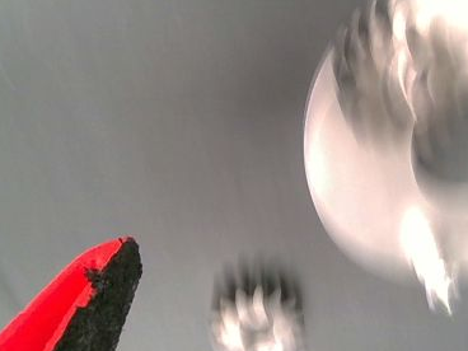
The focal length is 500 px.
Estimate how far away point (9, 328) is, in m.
0.069
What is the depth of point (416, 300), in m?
0.243
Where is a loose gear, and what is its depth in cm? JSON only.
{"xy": [256, 317], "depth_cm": 24.0}
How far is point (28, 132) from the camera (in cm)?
18.6
